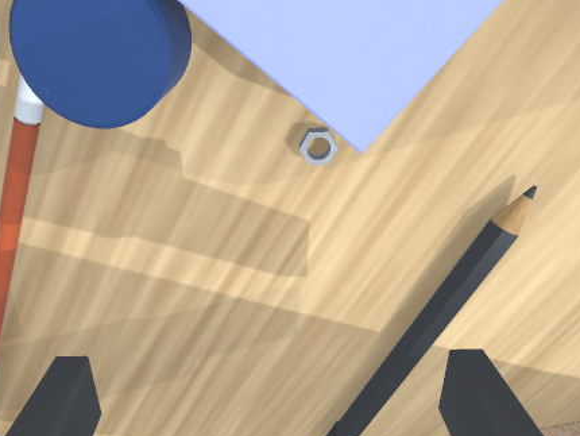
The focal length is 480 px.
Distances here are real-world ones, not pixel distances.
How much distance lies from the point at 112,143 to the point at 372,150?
78mm

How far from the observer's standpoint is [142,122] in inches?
5.49

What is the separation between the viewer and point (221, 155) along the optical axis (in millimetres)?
145

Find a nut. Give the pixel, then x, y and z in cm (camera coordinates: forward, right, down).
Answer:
(323,157), at (14.2, 0.9, -1.8)

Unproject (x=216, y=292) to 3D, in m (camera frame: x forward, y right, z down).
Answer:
(0.165, -0.026, 0.026)

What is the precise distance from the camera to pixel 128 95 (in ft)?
0.345

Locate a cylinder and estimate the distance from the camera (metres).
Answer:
[97,39], 0.100 metres

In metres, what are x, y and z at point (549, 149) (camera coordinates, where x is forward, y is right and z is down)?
(0.147, 0.076, -0.020)

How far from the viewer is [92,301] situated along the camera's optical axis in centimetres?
16.5

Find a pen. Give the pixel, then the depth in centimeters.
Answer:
(7, 235), 14.6 centimeters

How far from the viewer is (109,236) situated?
0.155m

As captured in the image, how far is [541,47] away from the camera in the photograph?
0.444 feet

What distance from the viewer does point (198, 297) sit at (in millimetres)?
166

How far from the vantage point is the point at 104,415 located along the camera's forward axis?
0.189 meters

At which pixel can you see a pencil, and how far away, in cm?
(430, 323), 16.1 cm
